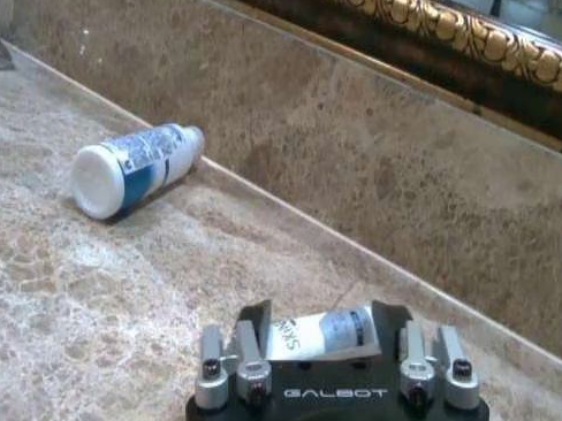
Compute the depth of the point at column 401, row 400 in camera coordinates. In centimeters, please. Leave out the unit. 12.4
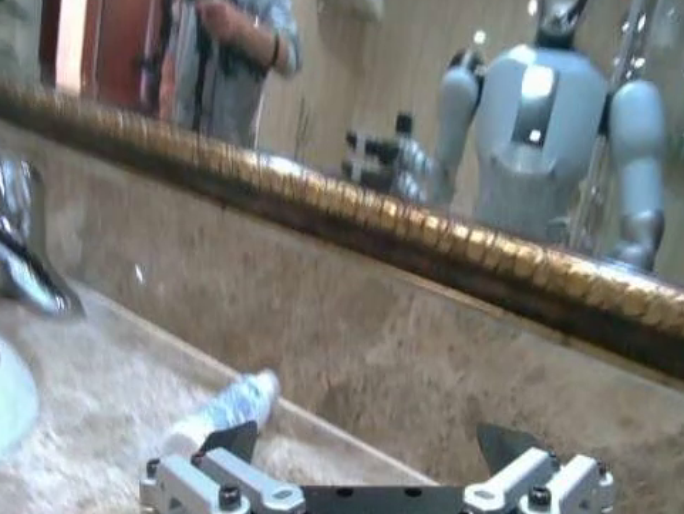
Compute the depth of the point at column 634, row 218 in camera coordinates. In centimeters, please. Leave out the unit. 98.5
